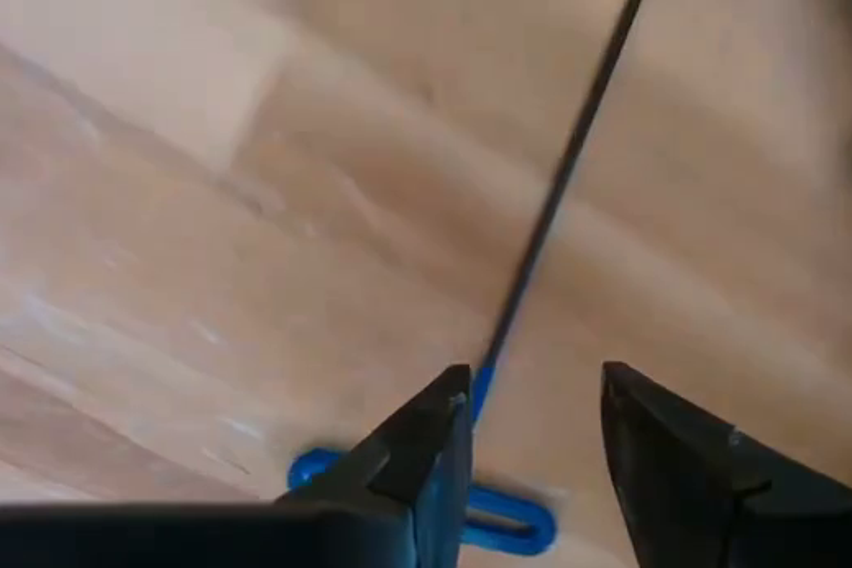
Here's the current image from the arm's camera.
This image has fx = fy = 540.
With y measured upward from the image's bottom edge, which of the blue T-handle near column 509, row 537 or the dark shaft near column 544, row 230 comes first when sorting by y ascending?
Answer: the blue T-handle
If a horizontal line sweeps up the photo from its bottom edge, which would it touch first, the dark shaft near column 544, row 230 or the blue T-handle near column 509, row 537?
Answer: the blue T-handle
